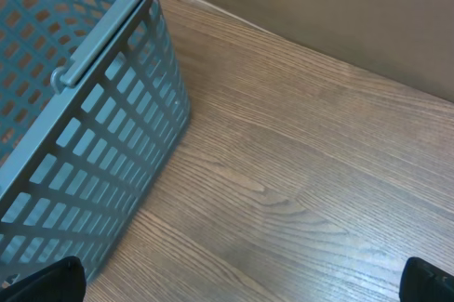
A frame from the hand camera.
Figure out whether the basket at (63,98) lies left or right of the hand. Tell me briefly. Left, that's it.
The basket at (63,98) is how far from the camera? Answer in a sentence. It's 22.5 cm away.
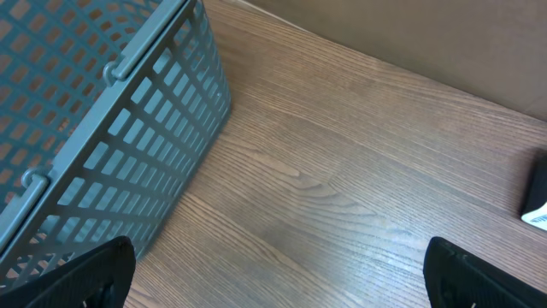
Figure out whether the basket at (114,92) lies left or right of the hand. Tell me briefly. Left, that's it.
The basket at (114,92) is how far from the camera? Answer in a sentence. It's 22.3 cm away.
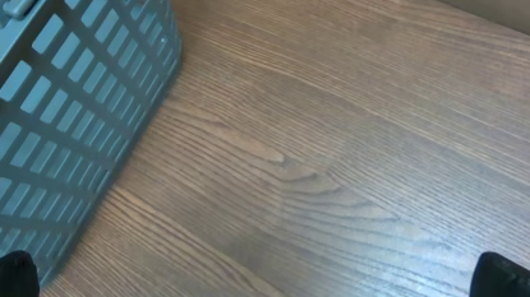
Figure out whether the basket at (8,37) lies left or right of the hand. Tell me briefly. Left, that's it.
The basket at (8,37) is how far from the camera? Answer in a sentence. It's 22.0 cm away.
